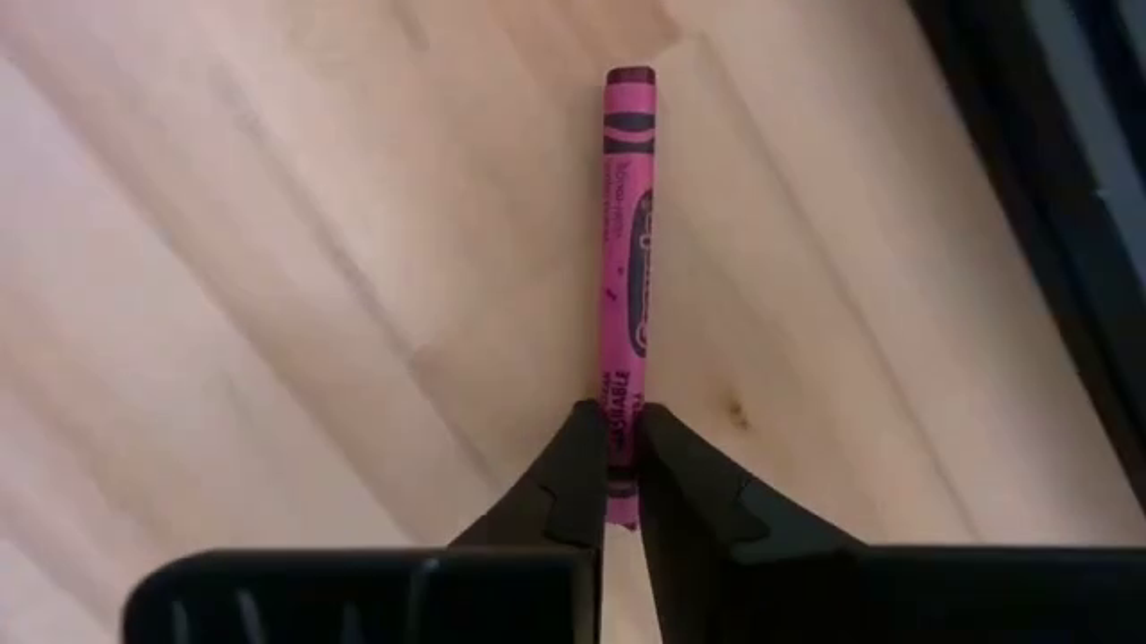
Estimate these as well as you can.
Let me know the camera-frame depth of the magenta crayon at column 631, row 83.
about 9.2 cm
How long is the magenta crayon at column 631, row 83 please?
about 7.6 cm
